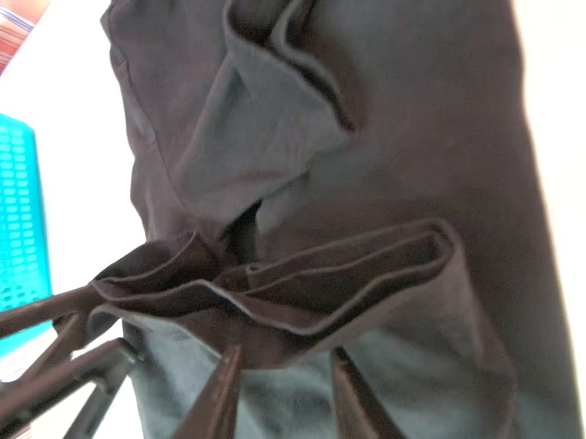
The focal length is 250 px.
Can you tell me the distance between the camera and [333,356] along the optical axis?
8.8 centimetres

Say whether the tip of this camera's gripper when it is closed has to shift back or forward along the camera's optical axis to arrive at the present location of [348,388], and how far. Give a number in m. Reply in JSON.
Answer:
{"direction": "back", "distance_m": 0.023}

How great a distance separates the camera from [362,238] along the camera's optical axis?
0.109 meters

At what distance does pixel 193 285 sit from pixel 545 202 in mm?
149

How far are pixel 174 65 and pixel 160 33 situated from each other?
0.083 ft

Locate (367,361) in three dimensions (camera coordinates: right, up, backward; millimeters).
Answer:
(32, -59, -111)

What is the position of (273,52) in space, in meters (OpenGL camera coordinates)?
(-0.009, 0.064, -0.101)

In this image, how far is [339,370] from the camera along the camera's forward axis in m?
0.079

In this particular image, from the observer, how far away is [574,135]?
3.45 inches

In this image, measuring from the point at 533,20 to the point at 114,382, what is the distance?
215 mm

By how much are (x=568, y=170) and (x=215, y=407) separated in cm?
13.2

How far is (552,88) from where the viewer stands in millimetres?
89

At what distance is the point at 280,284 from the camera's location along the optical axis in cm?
12.0

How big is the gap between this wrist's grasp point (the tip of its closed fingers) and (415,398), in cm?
6.0

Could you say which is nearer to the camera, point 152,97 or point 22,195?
point 152,97

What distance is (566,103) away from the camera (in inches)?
3.46

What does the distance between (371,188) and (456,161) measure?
31mm

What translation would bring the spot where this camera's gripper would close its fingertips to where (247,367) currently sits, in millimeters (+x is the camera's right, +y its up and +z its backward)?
(-14, -8, -9)

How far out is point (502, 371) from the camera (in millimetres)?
96

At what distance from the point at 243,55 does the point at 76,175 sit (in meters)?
0.296

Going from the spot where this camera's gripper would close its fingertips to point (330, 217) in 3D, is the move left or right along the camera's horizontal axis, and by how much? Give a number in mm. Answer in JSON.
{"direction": "right", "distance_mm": 23}

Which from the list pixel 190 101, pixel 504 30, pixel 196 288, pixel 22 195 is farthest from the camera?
pixel 22 195

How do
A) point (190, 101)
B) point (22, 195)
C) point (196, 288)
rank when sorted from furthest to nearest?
1. point (22, 195)
2. point (190, 101)
3. point (196, 288)

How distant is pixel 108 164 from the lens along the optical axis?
0.800 ft

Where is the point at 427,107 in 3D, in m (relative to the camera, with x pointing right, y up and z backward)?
(0.052, 0.040, -0.097)

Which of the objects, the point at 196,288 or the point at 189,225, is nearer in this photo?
the point at 196,288

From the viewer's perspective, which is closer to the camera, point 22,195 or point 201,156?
point 201,156
